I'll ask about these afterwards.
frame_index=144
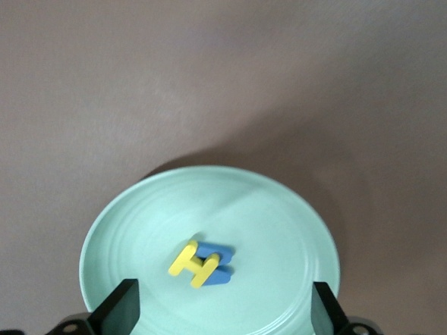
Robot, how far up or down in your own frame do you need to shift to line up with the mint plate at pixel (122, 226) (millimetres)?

25 millimeters up.

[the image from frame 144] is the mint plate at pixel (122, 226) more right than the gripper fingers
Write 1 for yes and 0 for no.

0

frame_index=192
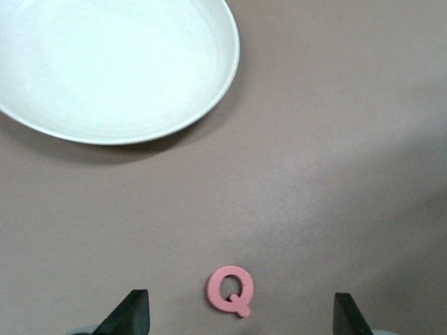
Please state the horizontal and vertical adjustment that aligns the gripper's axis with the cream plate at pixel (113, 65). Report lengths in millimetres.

114 millimeters left, then 157 millimeters up.

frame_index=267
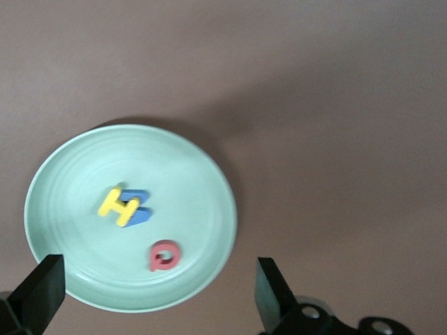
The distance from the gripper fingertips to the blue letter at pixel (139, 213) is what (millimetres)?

Around 163 millimeters.

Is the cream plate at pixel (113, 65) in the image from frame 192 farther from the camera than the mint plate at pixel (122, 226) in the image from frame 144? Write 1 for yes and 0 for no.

1

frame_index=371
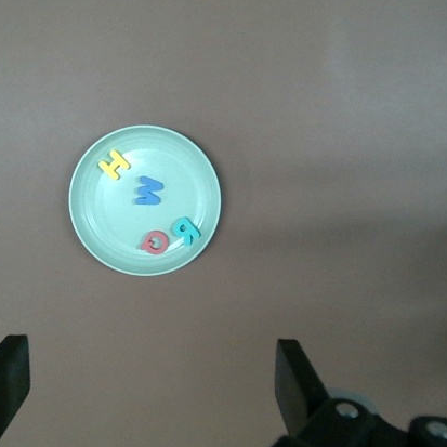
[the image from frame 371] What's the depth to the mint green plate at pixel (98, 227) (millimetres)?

Around 565 millimeters.

